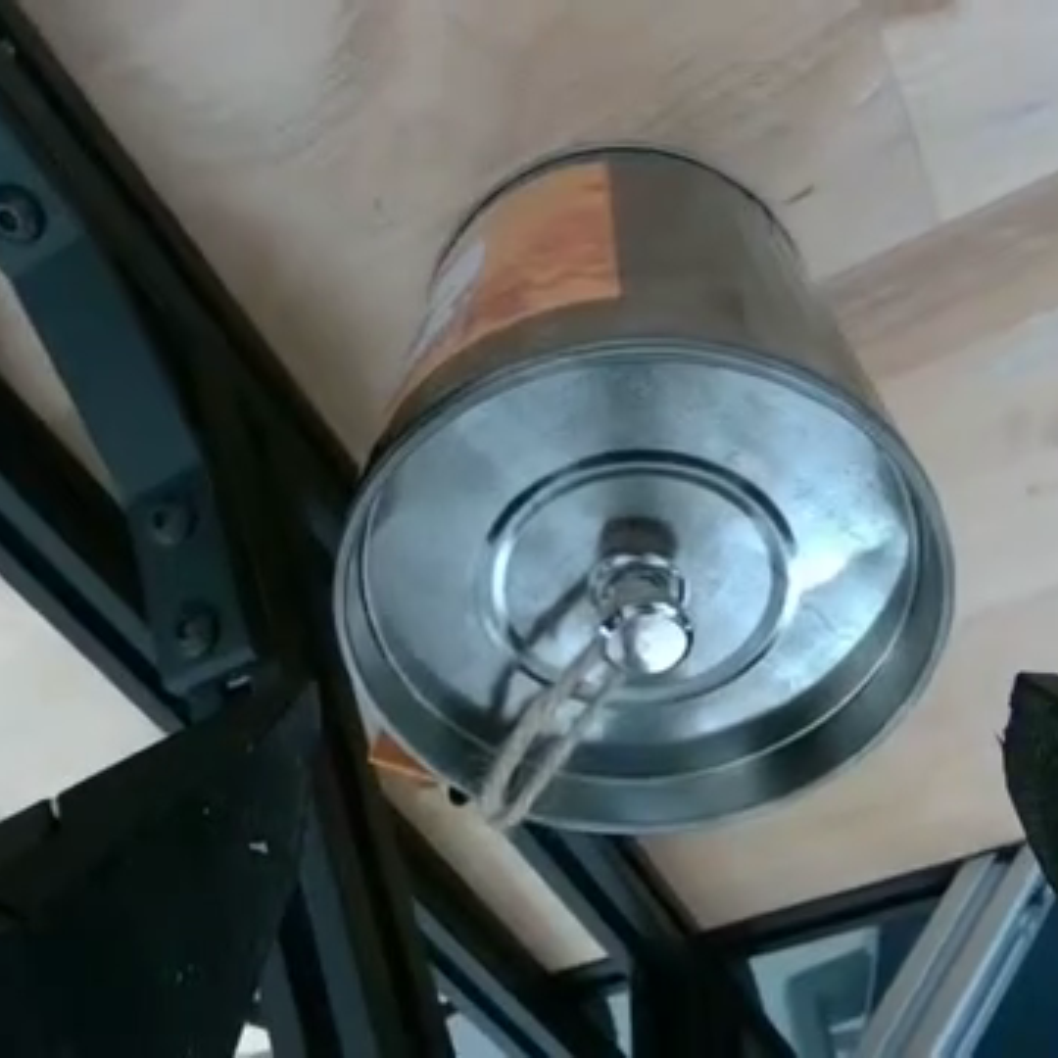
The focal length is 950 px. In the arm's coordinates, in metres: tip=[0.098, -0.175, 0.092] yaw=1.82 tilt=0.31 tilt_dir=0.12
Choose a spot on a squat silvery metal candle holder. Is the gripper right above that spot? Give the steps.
Squat silvery metal candle holder: pixel (627, 601)
Where the gripper would land: (646, 606)
Offset right in the image: about -0.002 m
Offset up in the image: about 0.000 m
Image right, in the arm's axes = (cos(yaw), sin(yaw)) = (cos(1.82), sin(1.82)) = (-0.247, 0.969)
Image up, in the arm's axes = (-sin(yaw), cos(yaw)) = (-0.969, -0.247)
Move = offset right * image right + offset up * image up = -0.002 * (-0.247, 0.969) + 0.000 * (-0.969, -0.247) = (0.000, -0.002) m
Goal = tip + move = (0.098, -0.175) + (0.000, -0.002) = (0.098, -0.177) m
Length of the move = sqrt(0.000^2 + (-0.002)^2) = 0.002 m
Lined up (within 0.02 m)? 0.002 < 0.02, so yes
